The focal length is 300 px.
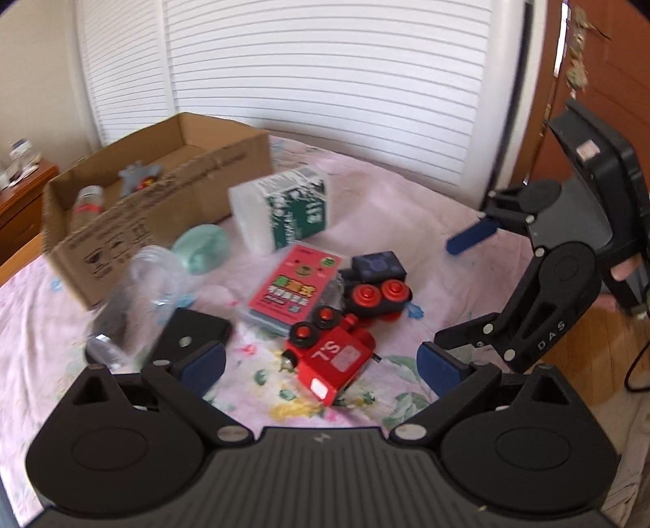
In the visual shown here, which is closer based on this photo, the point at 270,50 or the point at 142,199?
the point at 142,199

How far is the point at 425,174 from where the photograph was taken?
50.9 centimetres

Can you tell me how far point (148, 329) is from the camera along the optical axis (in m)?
0.21

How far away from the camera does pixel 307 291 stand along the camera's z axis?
0.23 meters

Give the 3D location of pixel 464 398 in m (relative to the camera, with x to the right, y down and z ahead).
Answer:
(0.038, 0.034, 0.070)

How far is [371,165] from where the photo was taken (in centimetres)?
38.7

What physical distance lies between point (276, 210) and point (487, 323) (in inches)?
7.07

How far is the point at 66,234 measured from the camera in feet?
0.92

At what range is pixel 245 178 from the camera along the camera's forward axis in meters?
0.30

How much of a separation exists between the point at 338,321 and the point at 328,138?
1.559ft

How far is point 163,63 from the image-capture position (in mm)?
601

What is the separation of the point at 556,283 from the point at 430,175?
0.42m

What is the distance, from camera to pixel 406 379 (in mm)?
189

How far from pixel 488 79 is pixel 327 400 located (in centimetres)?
47.4

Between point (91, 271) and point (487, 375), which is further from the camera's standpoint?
point (91, 271)

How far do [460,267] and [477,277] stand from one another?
0.02 metres

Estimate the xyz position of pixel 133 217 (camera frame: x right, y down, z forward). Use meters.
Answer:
(-0.161, -0.048, 0.222)

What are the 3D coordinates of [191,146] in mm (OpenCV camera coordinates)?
(-217, -210, 441)

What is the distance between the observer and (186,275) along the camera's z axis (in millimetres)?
220

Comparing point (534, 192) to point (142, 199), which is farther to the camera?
point (142, 199)

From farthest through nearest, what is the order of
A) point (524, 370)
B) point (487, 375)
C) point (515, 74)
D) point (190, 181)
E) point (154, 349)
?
point (515, 74) > point (190, 181) > point (154, 349) > point (524, 370) > point (487, 375)

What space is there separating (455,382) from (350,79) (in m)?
0.53

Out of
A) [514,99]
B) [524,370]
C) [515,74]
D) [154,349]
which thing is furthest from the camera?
[514,99]
